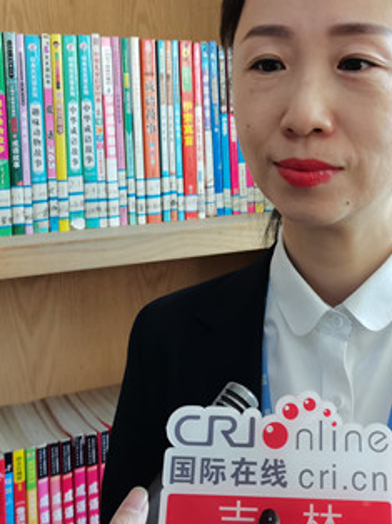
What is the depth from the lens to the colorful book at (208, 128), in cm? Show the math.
Opposite edges: (204, 42), (211, 216)
Actual size across the view ≈ 25.4 cm
Size in the image = sqrt((211 - 204)^2 + (216 - 42)^2) = 174 px
Focal length ≈ 750 px
Depth = focal length * actual size / size in the image = 750 * 25.4 / 174 = 109.5 cm
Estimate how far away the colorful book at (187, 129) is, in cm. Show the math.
Opposite edges: (185, 40), (191, 219)
Actual size across the view ≈ 25.6 cm
Size in the image = sqrt((191 - 185)^2 + (219 - 40)^2) = 179 px
Depth = focal length * actual size / size in the image = 750 * 25.6 / 179 = 107.3 cm
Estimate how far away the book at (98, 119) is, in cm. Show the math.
Opposite edges: (96, 34), (102, 227)
Actual size across the view ≈ 26.1 cm
Size in the image = sqrt((102 - 96)^2 + (227 - 34)^2) = 193 px
Depth = focal length * actual size / size in the image = 750 * 26.1 / 193 = 101.4 cm
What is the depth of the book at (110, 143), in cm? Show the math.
Opposite edges: (108, 36), (115, 226)
Actual size across the view ≈ 25.9 cm
Size in the image = sqrt((115 - 108)^2 + (226 - 36)^2) = 190 px
Depth = focal length * actual size / size in the image = 750 * 25.9 / 190 = 102.2 cm
